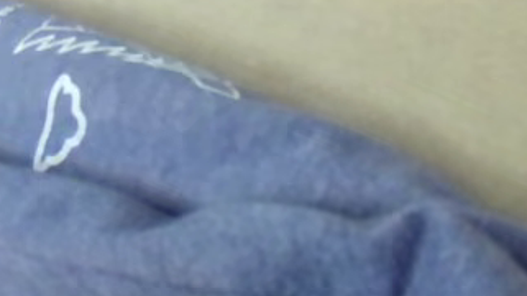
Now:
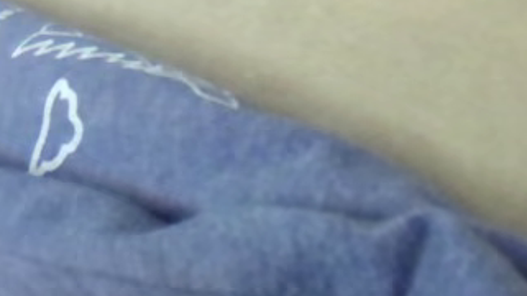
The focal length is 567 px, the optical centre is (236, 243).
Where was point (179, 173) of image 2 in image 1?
[183, 165]
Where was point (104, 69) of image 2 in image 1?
[106, 63]
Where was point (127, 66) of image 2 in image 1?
[128, 60]
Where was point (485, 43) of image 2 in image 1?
[484, 26]
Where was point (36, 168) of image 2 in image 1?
[41, 163]
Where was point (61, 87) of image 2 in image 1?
[64, 83]
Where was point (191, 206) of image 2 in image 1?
[194, 199]
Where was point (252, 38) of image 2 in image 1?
[253, 27]
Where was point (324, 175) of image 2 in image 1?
[325, 164]
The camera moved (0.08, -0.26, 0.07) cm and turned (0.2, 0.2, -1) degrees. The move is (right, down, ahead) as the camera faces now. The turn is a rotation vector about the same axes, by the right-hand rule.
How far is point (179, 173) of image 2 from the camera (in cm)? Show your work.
Match in image 1: (183, 165)
Lens distortion: small
Corrected for the turn = (183, 165) rotated by (-0.2, -0.2, 1) degrees = (182, 166)
Parallax in y = 166 - 173 = -7 px, too small to triangulate
Depth by eye ≈ 11.2 cm
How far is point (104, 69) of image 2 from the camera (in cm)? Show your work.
Match in image 1: (106, 63)
Lens distortion: too large to triangulate
Depth by eye ≈ 12.1 cm
